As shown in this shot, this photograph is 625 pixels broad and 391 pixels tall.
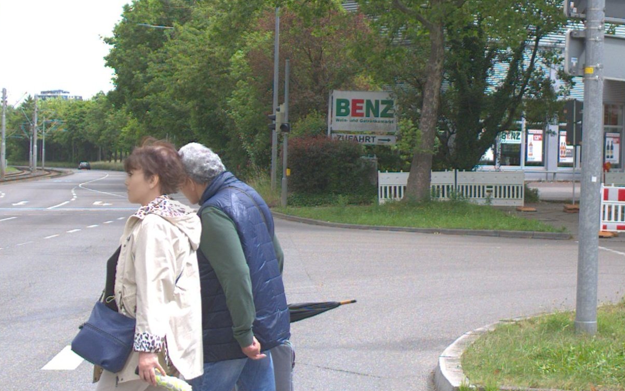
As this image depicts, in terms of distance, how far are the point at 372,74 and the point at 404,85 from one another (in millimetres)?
1088

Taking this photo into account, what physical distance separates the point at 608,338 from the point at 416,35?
36.9 metres

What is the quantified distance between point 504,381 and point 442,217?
99.9 feet

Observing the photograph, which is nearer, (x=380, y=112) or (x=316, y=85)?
(x=380, y=112)

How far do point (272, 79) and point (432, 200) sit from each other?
16302 mm

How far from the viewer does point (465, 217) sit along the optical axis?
41170 millimetres

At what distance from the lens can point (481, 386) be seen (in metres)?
11.1

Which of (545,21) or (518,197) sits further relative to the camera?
(518,197)

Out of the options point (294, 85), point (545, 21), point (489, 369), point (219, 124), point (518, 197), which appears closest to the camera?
point (489, 369)

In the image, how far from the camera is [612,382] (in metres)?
11.5

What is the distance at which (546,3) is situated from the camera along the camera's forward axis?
4355 centimetres

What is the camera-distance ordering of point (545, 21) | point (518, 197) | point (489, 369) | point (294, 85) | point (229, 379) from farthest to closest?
point (294, 85) > point (518, 197) > point (545, 21) > point (489, 369) > point (229, 379)

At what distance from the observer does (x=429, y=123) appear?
45783mm

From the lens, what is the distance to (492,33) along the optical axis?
166 ft

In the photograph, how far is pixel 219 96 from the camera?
73.9m

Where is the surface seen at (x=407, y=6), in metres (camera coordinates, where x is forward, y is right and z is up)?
(46.75, 2.50, 4.94)

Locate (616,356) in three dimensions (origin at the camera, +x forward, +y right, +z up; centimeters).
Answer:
(1289, 220, -116)

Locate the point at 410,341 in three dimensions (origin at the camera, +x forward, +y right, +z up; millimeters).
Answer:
(15167, 833, -1234)

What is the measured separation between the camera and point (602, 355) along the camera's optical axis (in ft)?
40.7

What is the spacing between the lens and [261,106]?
59.1m

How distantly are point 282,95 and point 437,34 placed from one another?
9224 millimetres

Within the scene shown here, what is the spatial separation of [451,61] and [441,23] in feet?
3.43

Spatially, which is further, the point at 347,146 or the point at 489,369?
the point at 347,146
